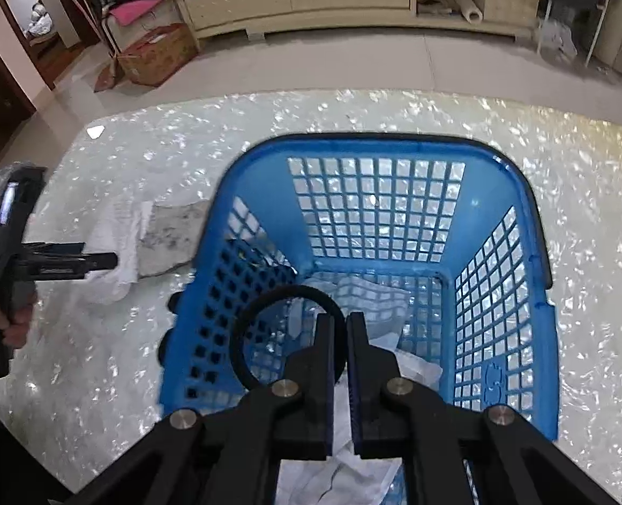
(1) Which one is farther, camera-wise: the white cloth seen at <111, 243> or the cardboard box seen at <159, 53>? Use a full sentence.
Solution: Depth comparison of the white cloth seen at <111, 243> and the cardboard box seen at <159, 53>: the farther is the cardboard box.
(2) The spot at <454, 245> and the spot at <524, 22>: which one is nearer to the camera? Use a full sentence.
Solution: For the spot at <454, 245> versus the spot at <524, 22>, closer to the camera is the spot at <454, 245>.
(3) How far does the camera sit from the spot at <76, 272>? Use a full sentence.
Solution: From the lens, the spot at <76, 272> is about 0.245 meters away.
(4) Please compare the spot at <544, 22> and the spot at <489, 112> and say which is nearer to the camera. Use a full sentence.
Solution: Looking at the spot at <544, 22> and the spot at <489, 112>, the camera sits closer to the spot at <489, 112>.
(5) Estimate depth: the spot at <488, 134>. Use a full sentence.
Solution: The z-distance from the camera to the spot at <488, 134> is 0.329 meters.
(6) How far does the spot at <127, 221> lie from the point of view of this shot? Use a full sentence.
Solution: The spot at <127, 221> has a depth from the camera of 0.320 meters.
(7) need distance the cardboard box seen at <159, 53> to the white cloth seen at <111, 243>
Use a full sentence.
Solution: The straight-line distance between the cardboard box seen at <159, 53> and the white cloth seen at <111, 243> is 1.454 meters.
